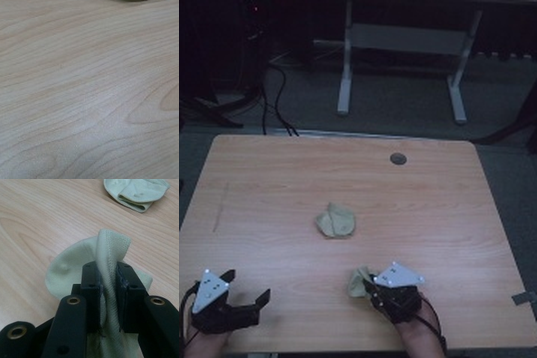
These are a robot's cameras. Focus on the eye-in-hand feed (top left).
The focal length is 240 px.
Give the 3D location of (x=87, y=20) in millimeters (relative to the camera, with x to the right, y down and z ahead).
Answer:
(-2, -66, 231)

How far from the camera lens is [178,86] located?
0.623 feet

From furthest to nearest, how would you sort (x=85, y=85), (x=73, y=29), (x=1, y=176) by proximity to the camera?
(x=73, y=29)
(x=85, y=85)
(x=1, y=176)

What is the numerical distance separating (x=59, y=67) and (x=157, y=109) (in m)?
0.075

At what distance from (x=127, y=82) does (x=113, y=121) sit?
3.9 centimetres

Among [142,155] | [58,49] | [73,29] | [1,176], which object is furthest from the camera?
[73,29]

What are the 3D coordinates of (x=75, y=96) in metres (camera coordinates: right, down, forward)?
(-0.010, 0.005, 0.164)

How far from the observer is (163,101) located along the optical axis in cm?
17.7

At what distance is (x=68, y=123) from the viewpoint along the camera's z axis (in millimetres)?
149

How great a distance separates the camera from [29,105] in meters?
0.152

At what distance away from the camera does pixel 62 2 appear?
0.245m

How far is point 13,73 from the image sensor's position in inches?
6.60

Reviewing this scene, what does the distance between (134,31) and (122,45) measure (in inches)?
1.06

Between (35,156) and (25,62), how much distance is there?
0.076 m

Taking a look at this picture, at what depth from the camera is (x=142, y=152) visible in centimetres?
14.5

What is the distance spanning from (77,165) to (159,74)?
102 mm

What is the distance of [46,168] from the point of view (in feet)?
0.417

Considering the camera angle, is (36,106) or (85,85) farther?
(85,85)

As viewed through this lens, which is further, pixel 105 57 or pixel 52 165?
pixel 105 57

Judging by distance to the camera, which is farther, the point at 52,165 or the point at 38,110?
the point at 38,110

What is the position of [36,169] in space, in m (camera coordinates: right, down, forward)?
(-0.028, 0.042, 0.126)

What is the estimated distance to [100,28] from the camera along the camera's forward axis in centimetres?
22.4
